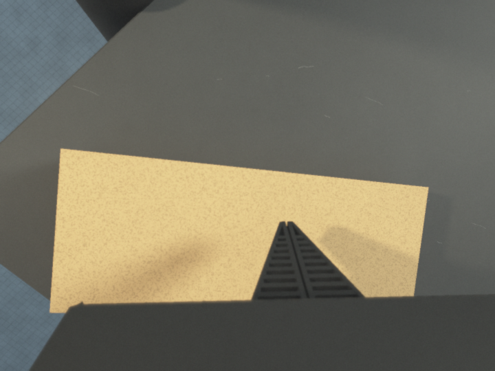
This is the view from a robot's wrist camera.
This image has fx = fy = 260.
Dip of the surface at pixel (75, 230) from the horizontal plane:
0°
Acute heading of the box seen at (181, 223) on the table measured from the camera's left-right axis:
6°
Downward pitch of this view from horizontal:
80°
